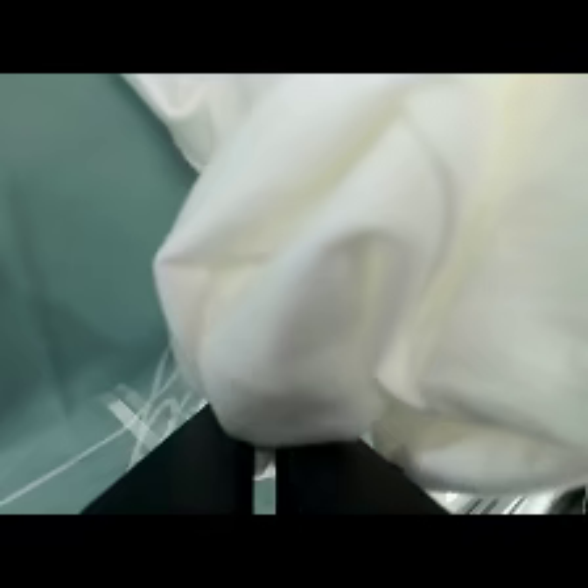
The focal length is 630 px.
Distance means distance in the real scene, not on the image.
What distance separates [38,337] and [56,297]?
1.0 cm

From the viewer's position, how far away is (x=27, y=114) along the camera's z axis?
5.10 inches

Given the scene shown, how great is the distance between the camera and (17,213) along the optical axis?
134mm

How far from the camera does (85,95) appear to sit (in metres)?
0.137

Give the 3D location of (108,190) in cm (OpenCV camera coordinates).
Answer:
(-3.9, -2.7, 14.7)

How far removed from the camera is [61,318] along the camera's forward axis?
149mm

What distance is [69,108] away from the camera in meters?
0.135

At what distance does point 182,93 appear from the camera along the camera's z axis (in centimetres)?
15.2

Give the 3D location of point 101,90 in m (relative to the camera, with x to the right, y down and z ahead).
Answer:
(-0.038, -0.047, 0.139)

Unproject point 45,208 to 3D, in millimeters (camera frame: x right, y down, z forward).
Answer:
(-50, -21, 138)

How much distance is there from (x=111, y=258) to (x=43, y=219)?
0.065 feet

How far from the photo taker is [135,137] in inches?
5.80

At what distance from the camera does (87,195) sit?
5.68 inches

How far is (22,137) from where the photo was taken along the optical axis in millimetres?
130
